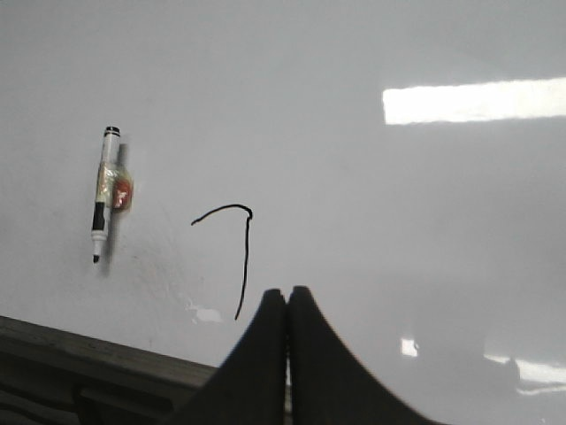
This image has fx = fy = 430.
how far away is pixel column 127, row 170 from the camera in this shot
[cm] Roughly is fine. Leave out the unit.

45

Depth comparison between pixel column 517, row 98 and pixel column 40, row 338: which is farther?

pixel column 40, row 338

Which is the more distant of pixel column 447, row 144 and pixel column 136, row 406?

pixel column 136, row 406

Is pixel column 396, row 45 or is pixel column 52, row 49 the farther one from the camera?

pixel column 52, row 49

